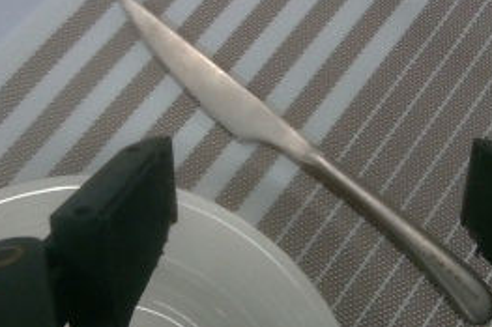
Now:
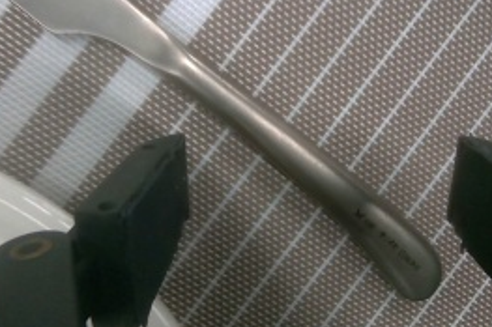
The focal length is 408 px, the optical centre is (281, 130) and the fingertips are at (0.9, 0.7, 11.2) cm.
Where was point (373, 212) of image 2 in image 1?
[441, 256]
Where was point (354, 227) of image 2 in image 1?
[429, 267]
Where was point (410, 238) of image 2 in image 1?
[470, 277]
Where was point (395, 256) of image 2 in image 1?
[460, 289]
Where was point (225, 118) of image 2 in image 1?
[341, 192]
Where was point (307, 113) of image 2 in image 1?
[392, 189]
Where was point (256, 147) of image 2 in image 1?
[361, 211]
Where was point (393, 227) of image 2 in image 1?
[457, 267]
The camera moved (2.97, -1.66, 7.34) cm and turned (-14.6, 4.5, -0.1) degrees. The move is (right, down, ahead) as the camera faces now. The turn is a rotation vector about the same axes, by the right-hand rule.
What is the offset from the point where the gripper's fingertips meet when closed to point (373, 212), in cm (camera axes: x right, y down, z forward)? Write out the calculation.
In image 1: (441, 256)
Lens distortion: small
Corrected for the turn = (441, 256) rotated by (14.6, -4.5, 0.1) degrees = (399, 147)
Disparity in y = 147 - 212 = -65 px
Pixels from centre = 147 - 130 = 17 px
Depth = (focal length * move down - pixels from centre * move ahead) / disparity = (408 * (-1.66) - 17 * 7.34) / (-65) = (-677.28 - 124.78) / (-65) = -802.06 / (-65) = 12.3 cm
Right of the camera = (x - centre x) * depth / focal length = (373 - 281) * 12.3 / 408 = 2.8 cm
Down from the camera = (y - centre y) * depth / focal length = (212 - 130) * 12.3 / 408 = 2.5 cm
Offset = (right, down, depth) - fingertips = (2.8, 2.5, 12.3) - (0.9, 0.7, 11.2) = (1.9, 1.8, 1.1) cm
Would the fingertips close on that exact spot? no
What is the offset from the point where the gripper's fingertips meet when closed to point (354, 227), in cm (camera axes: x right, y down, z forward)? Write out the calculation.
In image 1: (429, 267)
Lens distortion: small
Corrected for the turn = (429, 267) rotated by (14.6, -4.5, 0.1) degrees = (387, 157)
Disparity in y = 157 - 227 = -70 px
Pixels from centre = 157 - 130 = 27 px
Depth = (focal length * move down - pixels from centre * move ahead) / disparity = (408 * (-1.66) - 27 * 7.34) / (-70) = (-677.28 - 198.18) / (-70) = -875.46 / (-70) = 12.5 cm
Right of the camera = (x - centre x) * depth / focal length = (354 - 281) * 12.5 / 408 = 2.2 cm
Down from the camera = (y - centre y) * depth / focal length = (227 - 130) * 12.5 / 408 = 3.0 cm
Offset = (right, down, depth) - fingertips = (2.2, 3.0, 12.5) - (0.9, 0.7, 11.2) = (1.3, 2.3, 1.3) cm
Would the fingertips close on that exact spot? no
